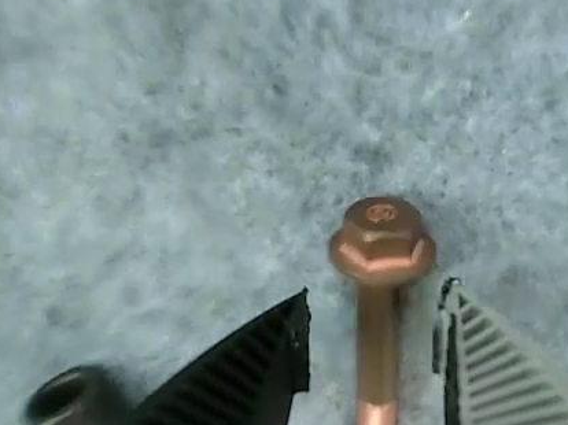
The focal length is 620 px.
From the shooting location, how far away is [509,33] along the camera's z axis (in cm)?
11.0

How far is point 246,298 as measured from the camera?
0.461ft

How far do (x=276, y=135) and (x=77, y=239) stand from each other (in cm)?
5.0

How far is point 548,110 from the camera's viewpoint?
0.115 m

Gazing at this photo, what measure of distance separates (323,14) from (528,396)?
7.4cm

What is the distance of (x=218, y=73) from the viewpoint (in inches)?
4.70

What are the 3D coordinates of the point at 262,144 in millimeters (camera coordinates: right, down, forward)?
(-4, -14, 124)

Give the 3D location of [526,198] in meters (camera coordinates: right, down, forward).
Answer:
(0.050, -0.003, 0.123)

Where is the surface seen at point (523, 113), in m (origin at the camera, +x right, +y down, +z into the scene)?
(0.046, -0.019, 0.116)

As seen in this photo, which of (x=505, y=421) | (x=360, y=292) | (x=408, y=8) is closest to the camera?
(x=505, y=421)

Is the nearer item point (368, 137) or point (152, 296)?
point (368, 137)

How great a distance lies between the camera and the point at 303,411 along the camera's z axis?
0.504ft

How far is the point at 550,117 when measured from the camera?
0.116 metres

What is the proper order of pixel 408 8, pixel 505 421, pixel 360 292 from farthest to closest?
pixel 360 292 → pixel 408 8 → pixel 505 421

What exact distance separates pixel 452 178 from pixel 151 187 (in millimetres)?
62

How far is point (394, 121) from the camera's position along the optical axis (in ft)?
0.392

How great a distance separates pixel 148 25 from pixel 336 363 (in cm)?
8.5

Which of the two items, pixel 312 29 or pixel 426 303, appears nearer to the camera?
pixel 312 29

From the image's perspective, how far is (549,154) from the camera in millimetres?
119

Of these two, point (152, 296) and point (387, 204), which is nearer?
point (387, 204)

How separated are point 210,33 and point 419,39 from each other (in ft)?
0.126

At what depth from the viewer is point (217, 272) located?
0.138 meters

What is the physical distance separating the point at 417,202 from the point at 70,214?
7.3cm
